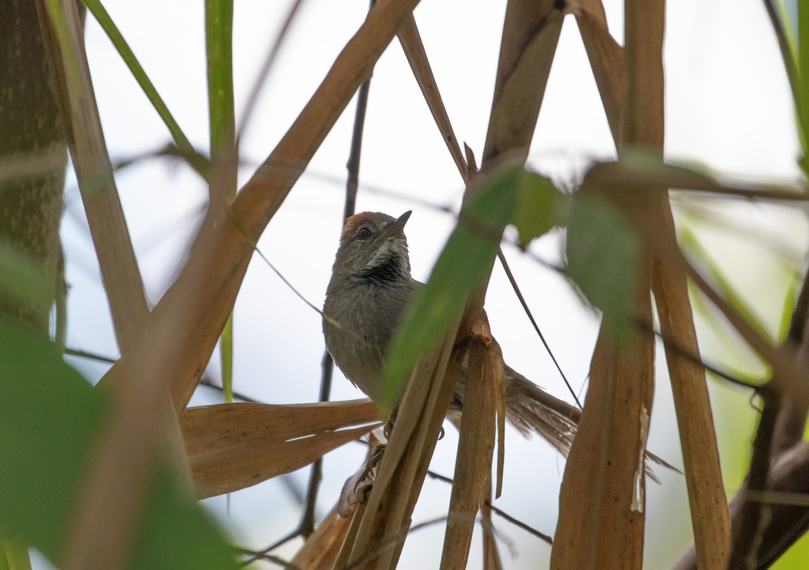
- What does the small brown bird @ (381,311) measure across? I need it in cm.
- 5.3cm
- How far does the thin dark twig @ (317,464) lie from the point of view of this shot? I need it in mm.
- 458mm
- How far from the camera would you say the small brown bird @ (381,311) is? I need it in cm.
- 52.0cm
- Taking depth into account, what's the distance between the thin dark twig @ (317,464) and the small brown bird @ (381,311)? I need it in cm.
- 8.8cm
